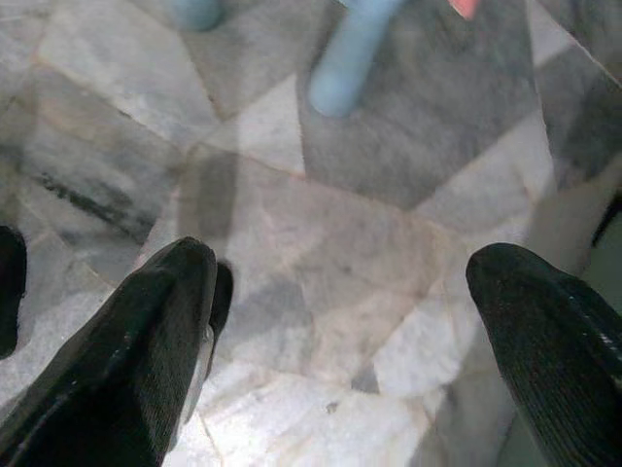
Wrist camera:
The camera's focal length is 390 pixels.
**Question:** dist the surface at (x=324, y=76) to the surface at (x=336, y=142)?
A) 5.0in
B) 1.5in
C) 2.7in
D) 9.0in
**Answer:** A)

**Question:** How far is the surface at (x=257, y=419) from where the picture was taken?
A) 12.4in
B) 26.0in
C) 54.4in
D) 5.9in
**Answer:** B)

**Question:** closer one? the surface at (x=606, y=120) / the surface at (x=324, y=76)
A) the surface at (x=324, y=76)
B) the surface at (x=606, y=120)
**Answer:** A)

**Question:** Find the depth of the surface at (x=141, y=54).
A) 16.8in
B) 25.4in
**Answer:** B)

**Question:** I'd like the distance from the camera to the surface at (x=336, y=142).
A) 41.3in
B) 27.4in
**Answer:** B)

**Question:** What's the 3D distance the surface at (x=141, y=54) to the surface at (x=27, y=19)?
A) 6.8in
B) 1.6in
C) 14.0in
D) 3.3in
**Answer:** A)

**Question:** Could you work out the distance between the surface at (x=257, y=419) and the surface at (x=606, y=120)?
A) 74.5in
B) 36.2in
**Answer:** B)

